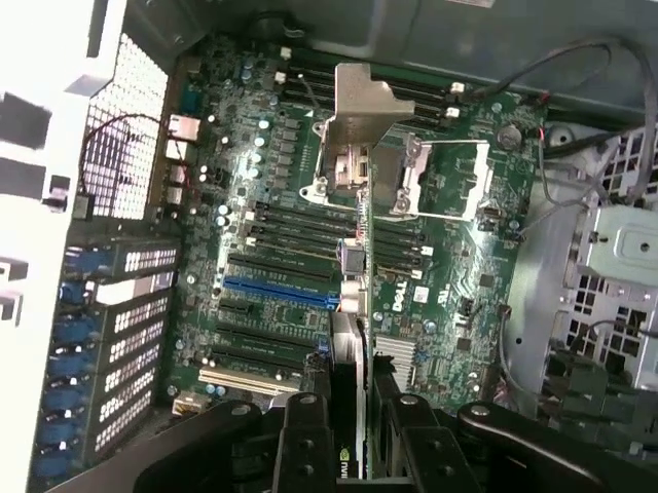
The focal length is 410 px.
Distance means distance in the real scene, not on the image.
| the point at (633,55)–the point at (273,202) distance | 27.1 centimetres. |
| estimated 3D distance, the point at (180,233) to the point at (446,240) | 23.0 centimetres. |
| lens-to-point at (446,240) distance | 34.8 centimetres. |
